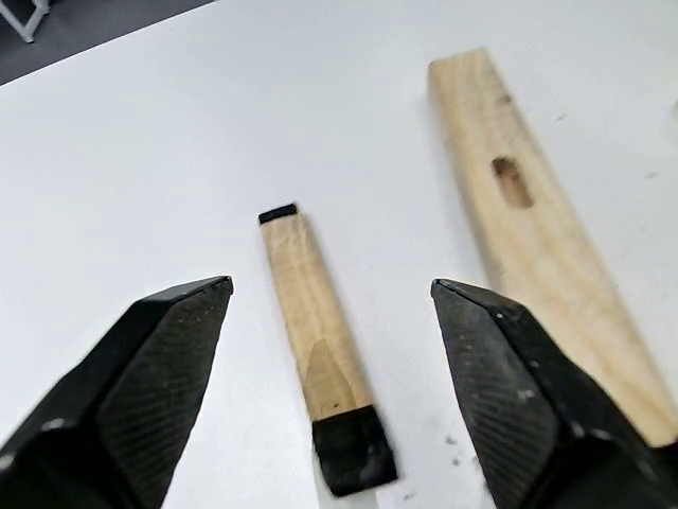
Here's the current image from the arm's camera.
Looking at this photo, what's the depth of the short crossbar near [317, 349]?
14.6 centimetres.
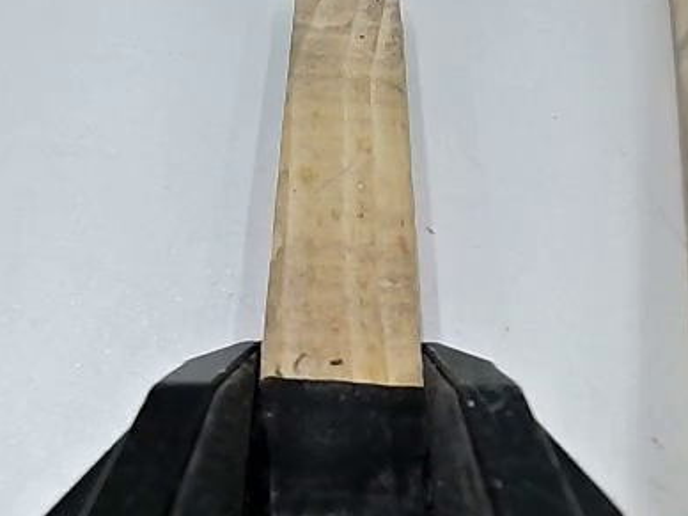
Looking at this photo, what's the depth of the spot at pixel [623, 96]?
14.7 centimetres.
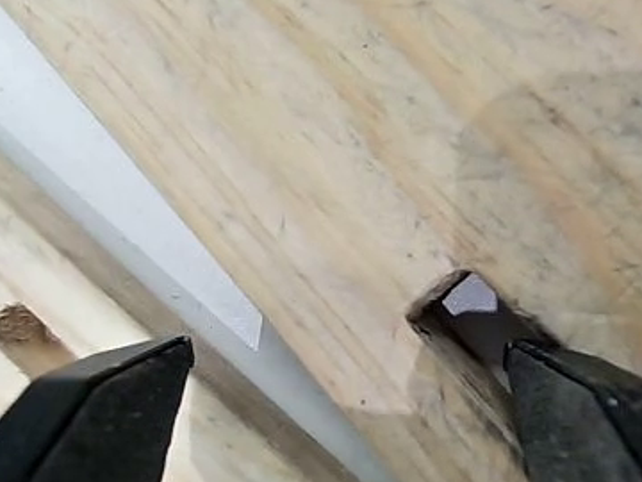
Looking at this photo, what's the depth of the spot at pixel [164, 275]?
14.8 centimetres.
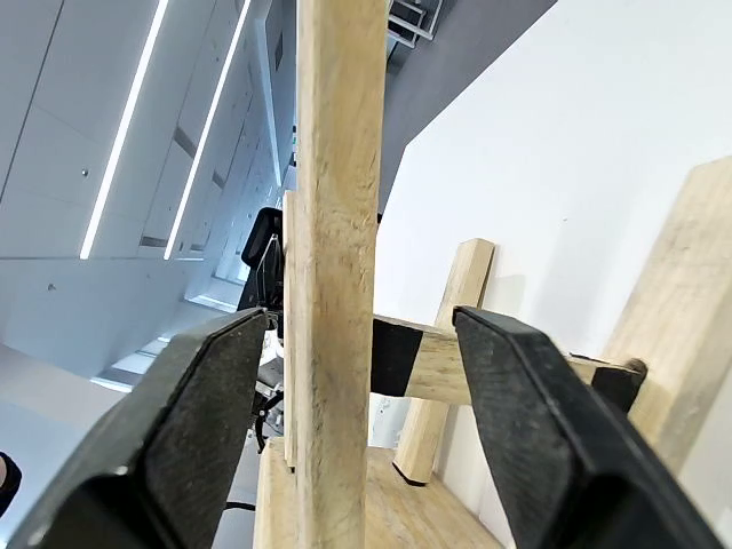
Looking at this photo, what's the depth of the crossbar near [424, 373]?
13.9 centimetres.
